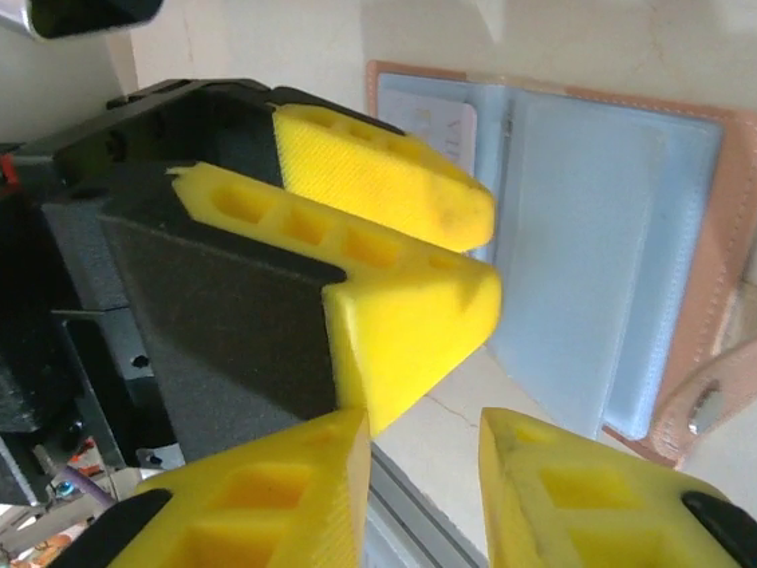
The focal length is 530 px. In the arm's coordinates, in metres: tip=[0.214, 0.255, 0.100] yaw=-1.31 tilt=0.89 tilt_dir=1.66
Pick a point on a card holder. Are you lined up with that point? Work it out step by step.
Card holder: pixel (742, 193)
Going straight down, the gripper lands at: (654, 311)
Offset right in the image: about 0.015 m
Offset up in the image: about 0.035 m
Image right, in the arm's axes = (cos(yaw), sin(yaw)) = (cos(-1.31), sin(-1.31)) = (0.258, -0.966)
Image up, in the arm's axes = (-sin(yaw), cos(yaw)) = (0.966, 0.258)
Move = offset right * image right + offset up * image up = 0.015 * (0.258, -0.966) + 0.035 * (0.966, 0.258) = (0.038, -0.005) m
Goal = tip + move = (0.214, 0.255) + (0.038, -0.005) = (0.252, 0.250) m
Distance to move = sqrt(0.038^2 + (-0.005)^2) = 0.038 m
Lined up (within 0.02 m)? 0.038 >= 0.02, so no
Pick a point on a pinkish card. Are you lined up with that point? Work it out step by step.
Pinkish card: pixel (437, 129)
Going straight down, the gripper lands at: (654, 311)
Offset right in the image: about -0.092 m
Offset up in the image: about 0.040 m
Image right, in the arm's axes = (cos(yaw), sin(yaw)) = (cos(-1.31), sin(-1.31)) = (0.258, -0.966)
Image up, in the arm's axes = (-sin(yaw), cos(yaw)) = (0.966, 0.258)
Move = offset right * image right + offset up * image up = -0.092 * (0.258, -0.966) + 0.040 * (0.966, 0.258) = (0.015, 0.099) m
Goal = tip + move = (0.214, 0.255) + (0.015, 0.099) = (0.229, 0.354) m
Distance to move = sqrt(0.015^2 + 0.099^2) = 0.100 m
Lined up (within 0.02 m)? 0.100 >= 0.02, so no
